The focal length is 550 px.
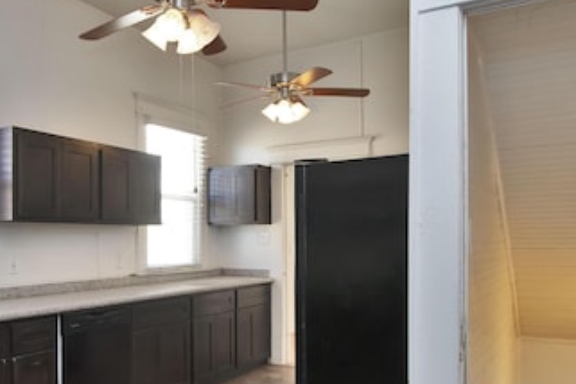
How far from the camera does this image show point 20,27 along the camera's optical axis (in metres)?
3.99

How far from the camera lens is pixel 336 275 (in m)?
3.21

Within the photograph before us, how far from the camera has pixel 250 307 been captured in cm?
557

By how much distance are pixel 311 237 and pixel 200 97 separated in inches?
131

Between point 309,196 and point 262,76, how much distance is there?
3.28 m

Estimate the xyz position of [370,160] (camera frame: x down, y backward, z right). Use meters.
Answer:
(-0.16, -3.19, 0.44)

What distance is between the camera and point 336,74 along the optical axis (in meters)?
5.92

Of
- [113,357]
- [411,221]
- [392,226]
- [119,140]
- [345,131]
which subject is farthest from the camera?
[345,131]

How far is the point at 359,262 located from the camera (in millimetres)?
3153

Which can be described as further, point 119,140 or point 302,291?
point 119,140

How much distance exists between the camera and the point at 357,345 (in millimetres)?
3136

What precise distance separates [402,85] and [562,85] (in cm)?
321

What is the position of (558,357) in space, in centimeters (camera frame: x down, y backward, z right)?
(110, -376, 173)

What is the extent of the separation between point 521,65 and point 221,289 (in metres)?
3.33

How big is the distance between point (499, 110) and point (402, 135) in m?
2.98

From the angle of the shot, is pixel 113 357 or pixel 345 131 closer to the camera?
pixel 113 357

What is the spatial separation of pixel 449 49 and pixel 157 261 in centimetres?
395

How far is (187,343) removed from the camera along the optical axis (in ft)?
14.9

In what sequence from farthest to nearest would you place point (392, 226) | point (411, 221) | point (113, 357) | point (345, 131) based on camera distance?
point (345, 131), point (113, 357), point (392, 226), point (411, 221)

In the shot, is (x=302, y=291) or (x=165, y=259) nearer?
(x=302, y=291)

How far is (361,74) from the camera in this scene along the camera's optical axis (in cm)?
582

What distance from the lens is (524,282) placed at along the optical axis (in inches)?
136

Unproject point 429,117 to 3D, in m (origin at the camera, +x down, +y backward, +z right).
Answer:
(-0.26, -2.10, 0.49)
